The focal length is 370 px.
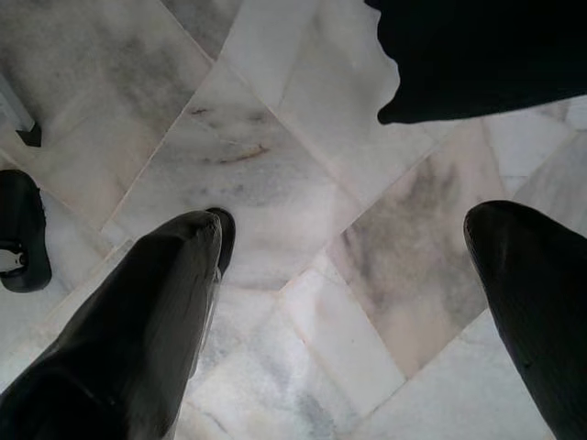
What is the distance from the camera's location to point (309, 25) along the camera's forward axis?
606 millimetres

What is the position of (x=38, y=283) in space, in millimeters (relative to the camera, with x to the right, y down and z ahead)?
(-406, 104, 593)

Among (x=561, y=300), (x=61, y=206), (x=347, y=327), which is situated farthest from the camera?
(x=347, y=327)

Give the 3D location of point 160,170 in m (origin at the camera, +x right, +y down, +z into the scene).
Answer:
(-0.218, -0.078, 0.609)

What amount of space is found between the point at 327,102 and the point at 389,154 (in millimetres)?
140

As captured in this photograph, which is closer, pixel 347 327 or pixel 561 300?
pixel 561 300

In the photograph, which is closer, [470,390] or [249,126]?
[249,126]

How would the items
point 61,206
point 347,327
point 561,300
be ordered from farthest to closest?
point 347,327, point 61,206, point 561,300

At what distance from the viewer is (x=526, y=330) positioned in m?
0.074

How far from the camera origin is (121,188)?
1.986ft

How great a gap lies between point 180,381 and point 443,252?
0.682 meters

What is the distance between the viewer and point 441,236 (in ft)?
2.235

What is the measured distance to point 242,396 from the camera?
2.213 ft

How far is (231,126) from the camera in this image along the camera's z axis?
2.012ft

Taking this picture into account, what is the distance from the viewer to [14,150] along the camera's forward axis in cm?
57.8

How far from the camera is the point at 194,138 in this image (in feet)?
1.999

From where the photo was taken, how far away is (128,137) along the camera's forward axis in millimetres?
597

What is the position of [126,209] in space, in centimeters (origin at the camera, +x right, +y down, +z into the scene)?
(-27.4, -1.5, 61.0)

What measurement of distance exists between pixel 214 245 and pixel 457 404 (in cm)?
80.7

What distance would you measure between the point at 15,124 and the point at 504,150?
0.797m

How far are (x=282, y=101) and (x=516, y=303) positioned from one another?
58.3 centimetres

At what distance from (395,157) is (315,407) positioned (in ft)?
1.581
